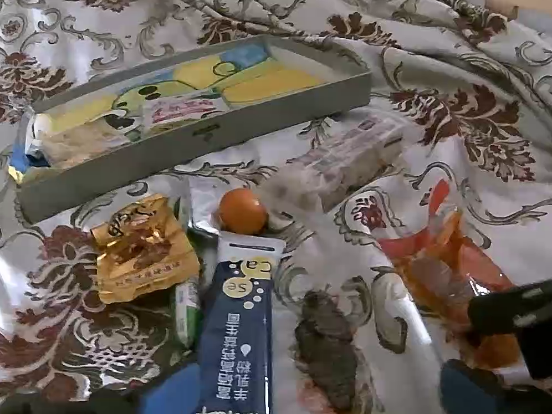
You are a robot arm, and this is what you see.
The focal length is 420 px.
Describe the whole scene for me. A shallow grey tray with a colourful cartoon-like picture inside sits on a patterned cloth, holding a few small packets. In front of it lie a gold packet, a dark blue sachet, a small round orange item, a clear wrapped package and other packaged items. Dark parts that look like a gripper show at the right and bottom edges.
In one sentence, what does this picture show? It shows various packaged items and a shallow grey tray on a cloth with a floral, scrolling pattern, with parts of a gripper at the edges.
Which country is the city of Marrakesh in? Marrakesh is in Morocco.
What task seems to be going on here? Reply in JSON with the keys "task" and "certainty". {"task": "picking up packaged items from the cloth, perhaps to put them in the tray", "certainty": "moderate"}
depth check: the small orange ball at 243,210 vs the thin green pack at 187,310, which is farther the small orange ball
